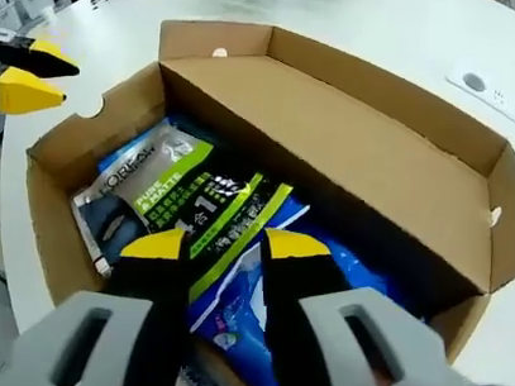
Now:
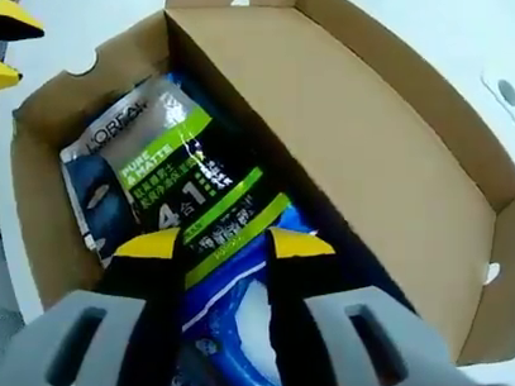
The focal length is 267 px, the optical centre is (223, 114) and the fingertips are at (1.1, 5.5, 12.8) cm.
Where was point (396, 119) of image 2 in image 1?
[368, 121]
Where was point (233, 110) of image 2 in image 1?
[231, 133]
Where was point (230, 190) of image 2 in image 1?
[239, 194]
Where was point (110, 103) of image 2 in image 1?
[117, 146]
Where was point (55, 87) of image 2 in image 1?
[66, 128]
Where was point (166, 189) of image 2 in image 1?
[179, 207]
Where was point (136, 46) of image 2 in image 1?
[136, 92]
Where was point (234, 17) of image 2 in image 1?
[217, 62]
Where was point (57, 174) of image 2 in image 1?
[70, 214]
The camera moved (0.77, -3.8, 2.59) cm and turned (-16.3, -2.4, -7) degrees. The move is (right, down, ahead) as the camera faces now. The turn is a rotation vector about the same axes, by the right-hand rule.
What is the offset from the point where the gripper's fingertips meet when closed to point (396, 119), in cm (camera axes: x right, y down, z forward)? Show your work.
In image 1: (368, 121)
Lens distortion: noticeable, but triangulation still works here
Without the rotation = (368, 121) rotated by (16.3, 2.4, 7) degrees = (389, 63)
Disparity in y = 63 - 119 = -56 px
Pixels from centre = 63 - 114 = -51 px
Depth = (focal length · move down - pixels from centre · move ahead) / disparity = (267 · (-3.8) - (-51) · 2.59) / (-56) = (-1014.6 - (-132.09)) / (-56) = -882.51 / (-56) = 15.8 cm
Right of the camera ≈ 12.1 cm
Down from the camera ≈ 0.4 cm
Offset = (right, down, depth) - fingertips = (12.1, 0.4, 15.8) - (1.1, 5.5, 12.8) = (11.0, -5.1, 3.0) cm
Between the fingers? no
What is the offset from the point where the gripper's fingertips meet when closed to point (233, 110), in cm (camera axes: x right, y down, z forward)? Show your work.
In image 1: (231, 133)
Lens distortion: small
Without the rotation = (231, 133) rotated by (16.3, 2.4, 7) degrees = (245, 58)
Disparity in y = 58 - 110 = -52 px
Pixels from centre = 58 - 114 = -56 px
Depth = (focal length · move down - pixels from centre · move ahead) / disparity = (267 · (-3.8) - (-56) · 2.59) / (-52) = (-1014.6 - (-145.04)) / (-52) = -869.56 / (-52) = 16.7 cm
Right of the camera = (x - centre x) · depth / focal length = (233 - 223) · 16.7 / 267 = 0.6 cm
Down from the camera = (y - centre y) · depth / focal length = (110 - 114) · 16.7 / 267 = -0.3 cm
Offset = (right, down, depth) - fingertips = (0.6, -0.3, 16.7) - (1.1, 5.5, 12.8) = (-0.5, -5.8, 3.9) cm
Between the fingers? no
